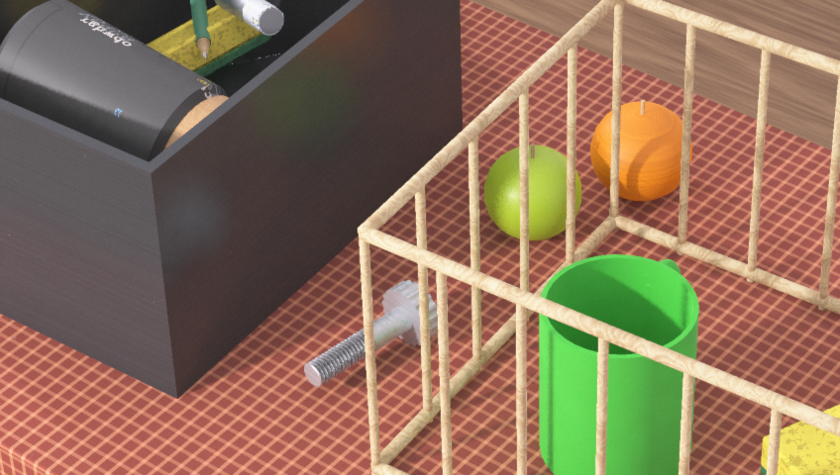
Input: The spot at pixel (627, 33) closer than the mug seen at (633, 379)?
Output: no
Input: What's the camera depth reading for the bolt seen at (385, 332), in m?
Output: approximately 1.57 m
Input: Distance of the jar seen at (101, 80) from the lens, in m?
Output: approximately 1.54 m
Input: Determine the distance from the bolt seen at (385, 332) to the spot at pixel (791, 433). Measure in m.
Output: approximately 0.25 m
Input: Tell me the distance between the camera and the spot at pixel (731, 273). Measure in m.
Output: approximately 1.64 m
